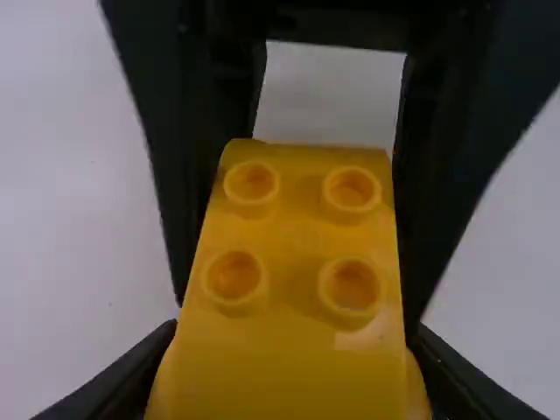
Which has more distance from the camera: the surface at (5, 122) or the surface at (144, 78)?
the surface at (5, 122)
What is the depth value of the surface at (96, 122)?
15 centimetres
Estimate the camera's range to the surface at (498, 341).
10 centimetres
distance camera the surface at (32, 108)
16 centimetres
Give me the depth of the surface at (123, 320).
11 centimetres
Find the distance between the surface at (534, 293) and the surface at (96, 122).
18 centimetres
